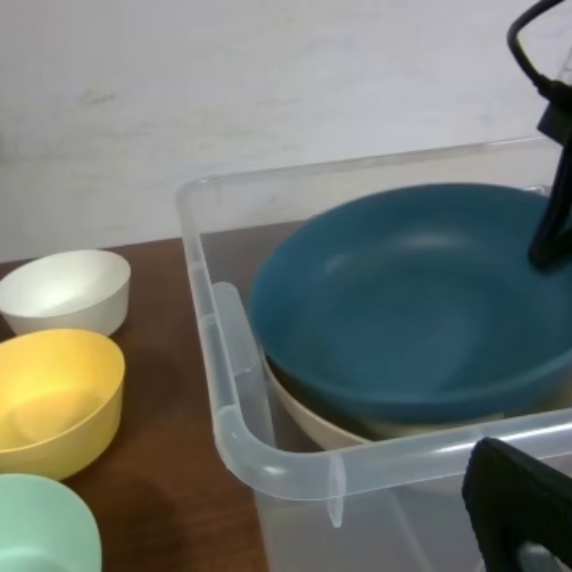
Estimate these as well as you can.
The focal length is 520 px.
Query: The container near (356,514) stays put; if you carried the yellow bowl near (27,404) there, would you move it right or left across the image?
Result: right
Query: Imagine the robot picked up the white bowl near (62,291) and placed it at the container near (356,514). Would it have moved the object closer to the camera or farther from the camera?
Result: closer
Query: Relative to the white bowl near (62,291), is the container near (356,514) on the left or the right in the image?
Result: right
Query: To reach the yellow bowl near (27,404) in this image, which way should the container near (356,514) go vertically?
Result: up
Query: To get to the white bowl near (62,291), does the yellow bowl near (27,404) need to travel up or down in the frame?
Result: up
